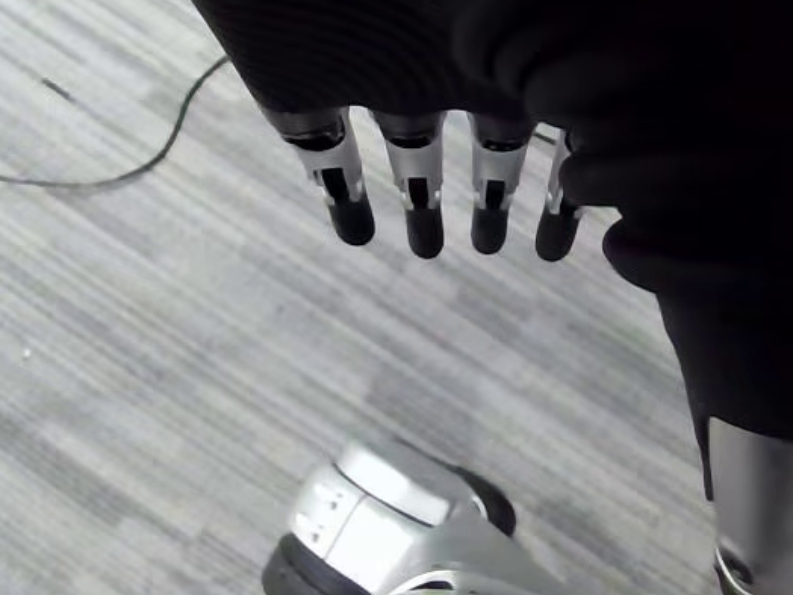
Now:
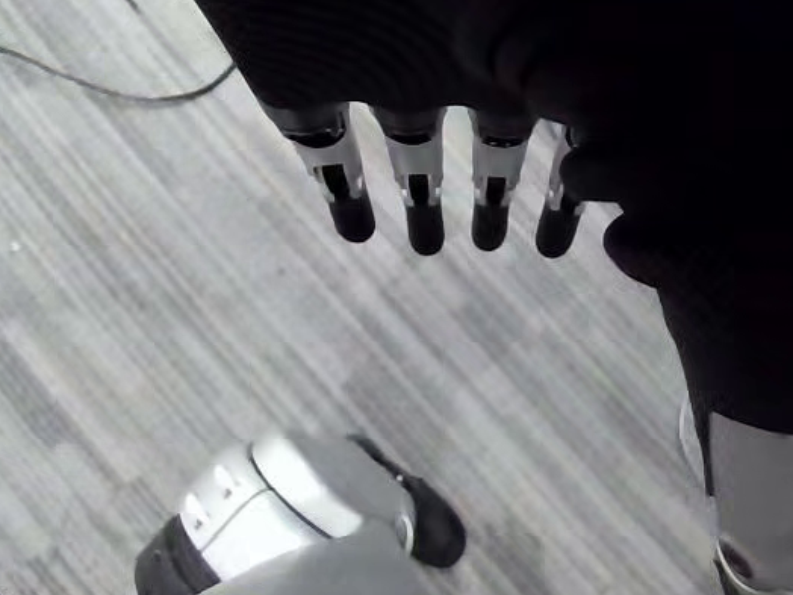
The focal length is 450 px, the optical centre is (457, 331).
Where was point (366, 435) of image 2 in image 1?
[401, 437]
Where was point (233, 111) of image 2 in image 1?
[190, 171]
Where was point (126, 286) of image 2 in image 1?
[140, 361]
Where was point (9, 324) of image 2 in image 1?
[45, 425]
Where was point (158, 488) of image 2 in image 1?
[223, 535]
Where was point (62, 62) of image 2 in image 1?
[17, 169]
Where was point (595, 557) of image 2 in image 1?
[639, 493]
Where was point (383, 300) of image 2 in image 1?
[382, 309]
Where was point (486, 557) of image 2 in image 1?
[539, 519]
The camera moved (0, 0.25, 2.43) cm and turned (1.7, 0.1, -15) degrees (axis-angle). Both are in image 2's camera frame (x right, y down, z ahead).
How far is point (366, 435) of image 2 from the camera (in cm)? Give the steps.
In image 1: (401, 437)
Lens distortion: small
Without the rotation = (401, 437) rotated by (-1.7, -0.1, 15) degrees = (372, 433)
Shift in x = 372 - 366 = 6 px, too small to triangulate
Depth by eye: about 54.7 cm
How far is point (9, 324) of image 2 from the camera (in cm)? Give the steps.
In image 1: (45, 425)
Lens distortion: small
Without the rotation = (45, 425) rotated by (-1.7, -0.1, 15) degrees = (30, 328)
Shift in x = 30 - 9 = 21 px
Pixels from centre = 30 - 457 = -427 px
Depth = (focal length * move right - pixels from centre * move ahead) / shift = (450 * 0 - (-427) * 2.43) / 21 = (0 - (-1037.61)) / 21 = 1037.61 / 21 = 49.4 cm
